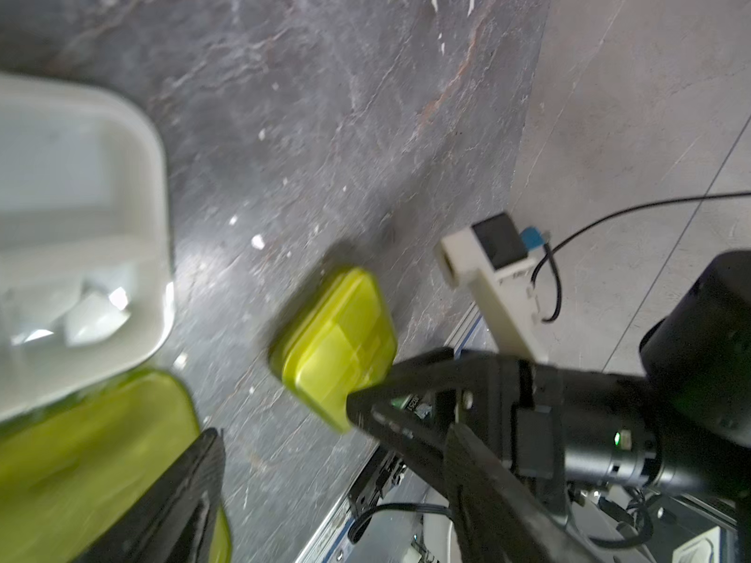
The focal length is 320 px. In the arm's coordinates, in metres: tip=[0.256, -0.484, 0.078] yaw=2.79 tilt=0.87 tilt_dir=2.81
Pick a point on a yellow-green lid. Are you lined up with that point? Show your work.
Yellow-green lid: at (333, 353)
Spot straight below the gripper: (223, 356)
Offset right in the image: about 0.047 m
Offset up in the image: about -0.018 m
Image right, in the arm's axes = (cos(yaw), sin(yaw)) = (cos(2.79), sin(2.79)) = (-0.939, 0.344)
Image up, in the arm's axes = (-sin(yaw), cos(yaw)) = (-0.344, -0.939)
Move = offset right * image right + offset up * image up = 0.047 * (-0.939, 0.344) + (-0.018) * (-0.344, -0.939) = (-0.038, 0.033) m
Goal = tip + move = (0.256, -0.484) + (-0.038, 0.033) = (0.218, -0.451) m
Distance to move = sqrt((-0.038)^2 + 0.033^2) = 0.050 m
Lined up (within 0.02 m)? 0.050 >= 0.02, so no
